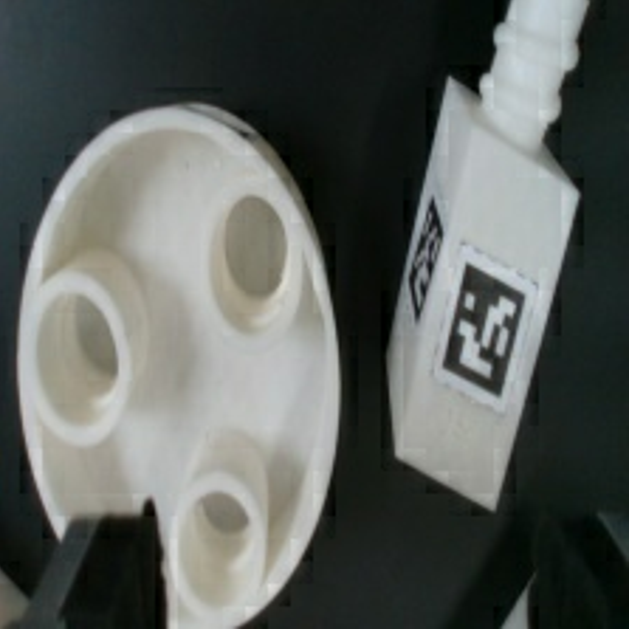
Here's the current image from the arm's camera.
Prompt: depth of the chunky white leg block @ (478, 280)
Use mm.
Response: 136 millimetres

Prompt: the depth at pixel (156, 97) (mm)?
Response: 158 millimetres

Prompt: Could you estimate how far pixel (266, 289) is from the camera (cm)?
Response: 16.4 centimetres

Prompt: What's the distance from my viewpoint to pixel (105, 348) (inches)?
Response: 6.5 inches

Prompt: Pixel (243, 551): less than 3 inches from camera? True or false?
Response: false

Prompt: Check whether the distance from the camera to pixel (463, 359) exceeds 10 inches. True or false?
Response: false

